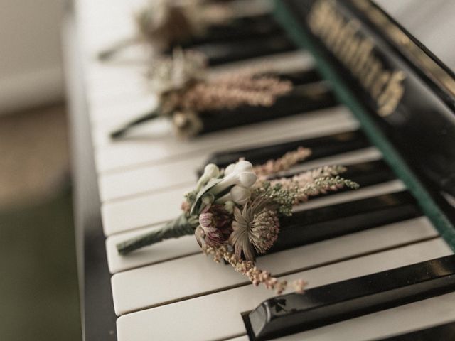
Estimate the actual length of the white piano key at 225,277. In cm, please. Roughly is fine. 14 centimeters
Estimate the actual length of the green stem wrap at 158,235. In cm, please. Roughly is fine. 3 centimeters
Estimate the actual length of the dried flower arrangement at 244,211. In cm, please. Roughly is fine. 10 centimeters
